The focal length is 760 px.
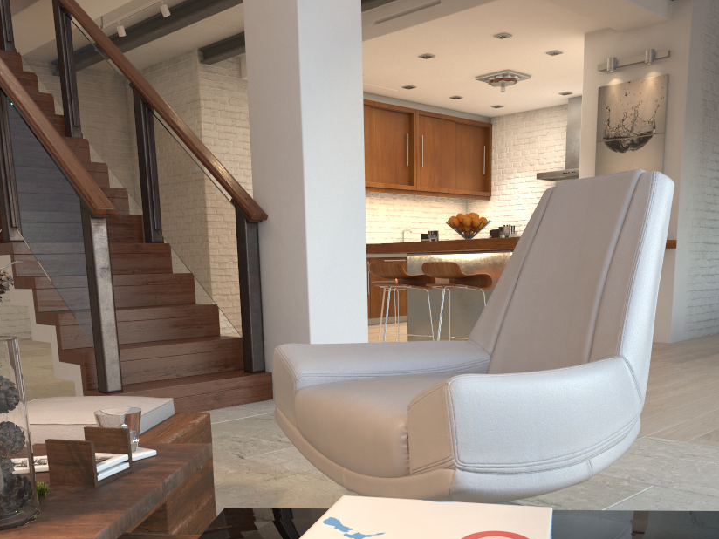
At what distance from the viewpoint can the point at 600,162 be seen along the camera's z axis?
748 centimetres

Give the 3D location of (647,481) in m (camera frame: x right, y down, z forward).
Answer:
(1.00, 0.72, 2.53)

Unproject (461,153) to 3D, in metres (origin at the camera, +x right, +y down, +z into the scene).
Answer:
(1.44, -1.60, 11.34)

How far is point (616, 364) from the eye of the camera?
1.87 m

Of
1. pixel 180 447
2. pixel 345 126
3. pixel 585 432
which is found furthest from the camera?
pixel 345 126

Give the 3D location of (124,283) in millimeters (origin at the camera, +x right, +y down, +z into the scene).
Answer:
(-1385, 91, 4592)

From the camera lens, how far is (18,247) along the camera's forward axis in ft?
14.5

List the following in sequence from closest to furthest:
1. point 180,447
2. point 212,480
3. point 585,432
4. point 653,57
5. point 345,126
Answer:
point 180,447 → point 585,432 → point 212,480 → point 345,126 → point 653,57

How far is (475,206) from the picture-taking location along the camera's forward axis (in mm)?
11929

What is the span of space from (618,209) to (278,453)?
1.65 meters

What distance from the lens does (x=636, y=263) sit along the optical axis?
2024mm

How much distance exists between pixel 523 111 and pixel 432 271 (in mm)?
6396

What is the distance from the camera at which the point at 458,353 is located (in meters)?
2.41

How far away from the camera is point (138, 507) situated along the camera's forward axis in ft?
3.91

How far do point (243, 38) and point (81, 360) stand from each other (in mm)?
5198

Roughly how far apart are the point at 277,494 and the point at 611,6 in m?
5.53

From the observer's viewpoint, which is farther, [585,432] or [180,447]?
[585,432]

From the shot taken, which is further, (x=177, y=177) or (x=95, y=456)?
(x=177, y=177)

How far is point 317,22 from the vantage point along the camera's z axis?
423 cm

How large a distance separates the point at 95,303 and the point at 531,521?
3140 millimetres

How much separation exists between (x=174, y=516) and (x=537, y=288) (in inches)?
49.2

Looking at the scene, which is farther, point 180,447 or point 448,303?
point 448,303

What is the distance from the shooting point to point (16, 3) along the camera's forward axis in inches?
251
